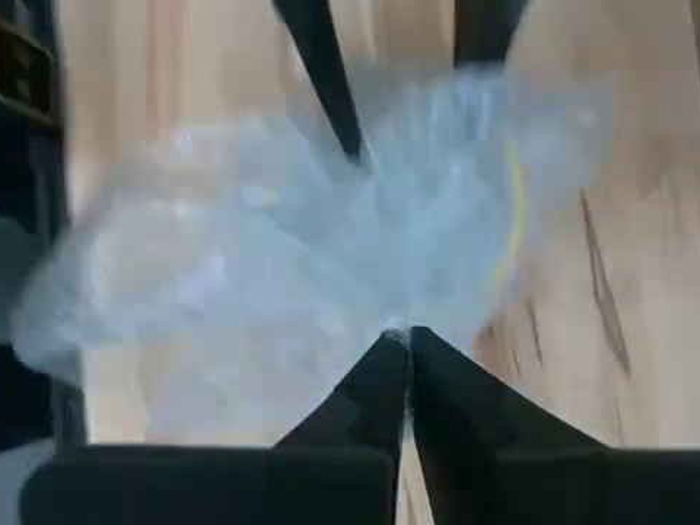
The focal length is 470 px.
(1) So how far away from us is pixel (554,407) in this picture? Roughly is fine.
Solution: 25 cm
(2) Need depth of pixel (266,99) from the camera. Roughly is fine.
Solution: 27 cm
(3) How far is pixel (493,301) away from pixel (266,99)? Roughly is fine.
Solution: 17 cm
(4) Measure pixel (215,371) to pixel (554,407), straight line. Roughly is fine.
Solution: 19 cm
(5) how far away is pixel (670,113) from the camera in this shot
Roughly is fine.
Solution: 25 cm
(6) Give me the range from the camera to pixel (493,301). Roughly is fine.
Solution: 25 cm
(7) How far away from the viewer does pixel (629,320) sit? Roughly is fine.
Solution: 25 cm
